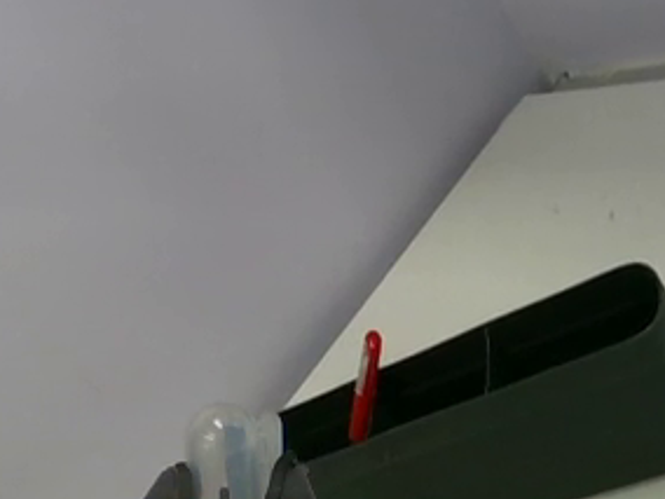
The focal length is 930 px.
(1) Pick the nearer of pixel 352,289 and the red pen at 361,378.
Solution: The red pen at 361,378.
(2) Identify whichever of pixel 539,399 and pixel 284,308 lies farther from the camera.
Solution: Pixel 284,308.
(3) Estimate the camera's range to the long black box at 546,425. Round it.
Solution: 44 centimeters.
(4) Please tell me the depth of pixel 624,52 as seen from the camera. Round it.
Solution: 81 centimeters.
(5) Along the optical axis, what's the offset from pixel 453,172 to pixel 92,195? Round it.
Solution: -17 centimeters.
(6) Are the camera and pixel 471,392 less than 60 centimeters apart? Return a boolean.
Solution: True
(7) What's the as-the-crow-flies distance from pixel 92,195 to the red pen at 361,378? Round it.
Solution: 27 centimeters.
